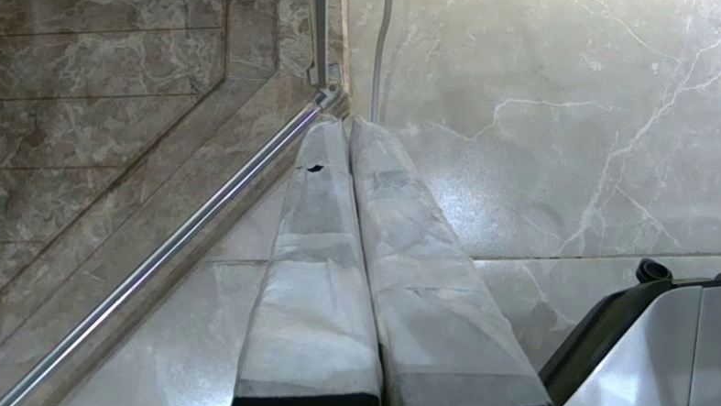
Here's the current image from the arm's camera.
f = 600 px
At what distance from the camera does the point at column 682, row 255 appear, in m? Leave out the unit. 0.623
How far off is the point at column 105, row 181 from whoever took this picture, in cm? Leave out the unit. 57.1
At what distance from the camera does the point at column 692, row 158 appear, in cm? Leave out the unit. 64.3
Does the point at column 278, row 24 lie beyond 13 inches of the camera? Yes.
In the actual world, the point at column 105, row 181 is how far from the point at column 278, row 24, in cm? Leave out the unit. 24.1
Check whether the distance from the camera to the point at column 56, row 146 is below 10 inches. No.
